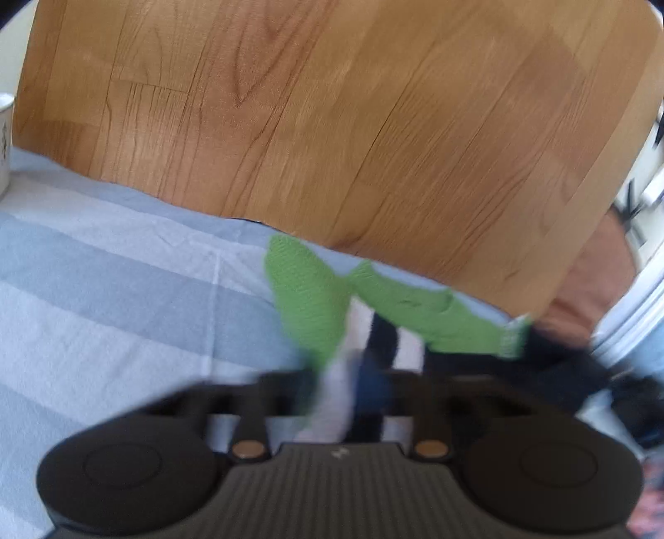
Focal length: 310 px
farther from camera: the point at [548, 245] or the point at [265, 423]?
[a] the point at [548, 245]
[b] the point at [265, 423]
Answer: a
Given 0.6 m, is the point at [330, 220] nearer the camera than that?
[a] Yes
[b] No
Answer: a
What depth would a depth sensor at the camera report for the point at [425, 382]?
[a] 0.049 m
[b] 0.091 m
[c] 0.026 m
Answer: b
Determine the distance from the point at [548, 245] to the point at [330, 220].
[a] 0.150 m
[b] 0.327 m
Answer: b
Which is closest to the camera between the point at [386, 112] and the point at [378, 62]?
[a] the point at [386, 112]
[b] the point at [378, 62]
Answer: b
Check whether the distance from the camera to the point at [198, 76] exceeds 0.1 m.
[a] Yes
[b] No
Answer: a
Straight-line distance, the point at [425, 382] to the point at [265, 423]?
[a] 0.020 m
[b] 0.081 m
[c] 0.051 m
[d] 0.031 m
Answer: c
